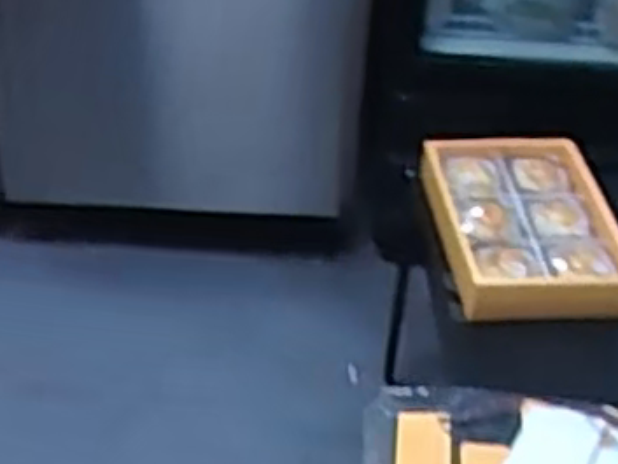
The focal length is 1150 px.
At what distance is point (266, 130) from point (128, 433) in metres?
0.534

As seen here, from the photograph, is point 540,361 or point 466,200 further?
point 540,361

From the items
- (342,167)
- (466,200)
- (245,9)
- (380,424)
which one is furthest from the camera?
(342,167)

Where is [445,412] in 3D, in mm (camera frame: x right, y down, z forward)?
(134, 177, 1133)

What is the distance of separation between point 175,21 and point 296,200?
374mm

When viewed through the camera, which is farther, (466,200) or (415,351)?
(415,351)

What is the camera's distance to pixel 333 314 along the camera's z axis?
1963mm

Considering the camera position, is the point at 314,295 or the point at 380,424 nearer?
the point at 380,424

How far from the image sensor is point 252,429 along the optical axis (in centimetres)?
170.8

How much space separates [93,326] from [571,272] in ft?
2.902

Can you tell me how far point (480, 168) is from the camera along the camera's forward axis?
1.405 metres

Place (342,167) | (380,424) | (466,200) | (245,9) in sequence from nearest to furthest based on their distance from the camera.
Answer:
(380,424) < (466,200) < (245,9) < (342,167)

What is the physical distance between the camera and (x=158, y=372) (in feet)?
5.859

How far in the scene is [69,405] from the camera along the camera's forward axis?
170.0 centimetres

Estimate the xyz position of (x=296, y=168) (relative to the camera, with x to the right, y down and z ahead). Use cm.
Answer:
(-2.1, -10.5, 190.9)

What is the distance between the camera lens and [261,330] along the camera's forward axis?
1.977m

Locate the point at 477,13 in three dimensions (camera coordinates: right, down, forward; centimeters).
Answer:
(27.0, -35.2, 185.2)

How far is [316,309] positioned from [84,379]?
1.421 feet

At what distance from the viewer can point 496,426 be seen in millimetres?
1124

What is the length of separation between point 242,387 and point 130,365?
181mm

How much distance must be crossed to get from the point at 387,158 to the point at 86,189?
1.698ft

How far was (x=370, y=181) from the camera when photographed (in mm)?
1899

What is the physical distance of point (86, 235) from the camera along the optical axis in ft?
6.565
